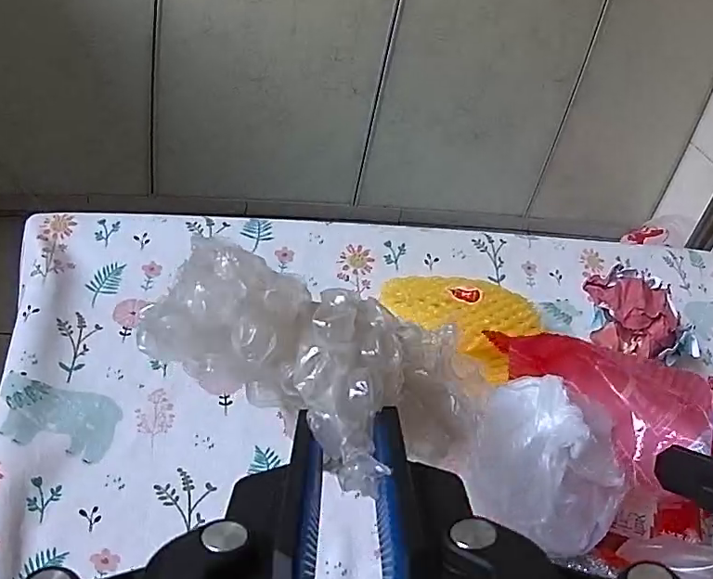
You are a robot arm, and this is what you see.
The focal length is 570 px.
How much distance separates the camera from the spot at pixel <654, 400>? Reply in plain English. That's 0.218 m.
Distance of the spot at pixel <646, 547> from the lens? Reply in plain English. Close to 0.197 m.
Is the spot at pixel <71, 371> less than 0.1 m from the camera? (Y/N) N
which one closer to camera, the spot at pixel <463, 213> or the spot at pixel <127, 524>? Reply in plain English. the spot at pixel <127, 524>
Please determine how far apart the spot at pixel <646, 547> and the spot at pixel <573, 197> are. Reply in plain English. It's about 1.150 m.
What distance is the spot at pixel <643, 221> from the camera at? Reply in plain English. The spot at pixel <643, 221> sits about 1.333 m away.
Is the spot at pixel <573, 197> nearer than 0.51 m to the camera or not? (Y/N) N
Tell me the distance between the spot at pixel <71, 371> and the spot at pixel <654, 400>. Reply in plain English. Somewhere around 0.265 m.
